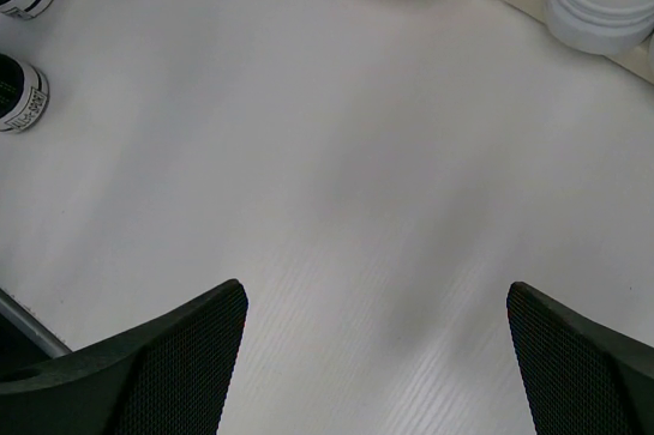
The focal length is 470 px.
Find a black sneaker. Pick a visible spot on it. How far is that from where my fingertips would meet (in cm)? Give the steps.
Where the fingertips would meet: pixel (373, 293), depth ≈ 14.9 cm
Black sneaker: pixel (22, 84), depth ≈ 39.2 cm
Ahead = object depth − fingertip depth = 39.2 − 14.9 = 24.3 cm
Right of the fingertips ≈ -30.1 cm
Down from the fingertips ≈ -14.7 cm
Total distance = √(ahead² + right² + down²) = √(24.3² + (-30.1)² + (-14.7)²) = 41.4 cm
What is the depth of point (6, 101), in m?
0.39
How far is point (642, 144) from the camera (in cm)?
29.3
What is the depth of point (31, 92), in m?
0.40
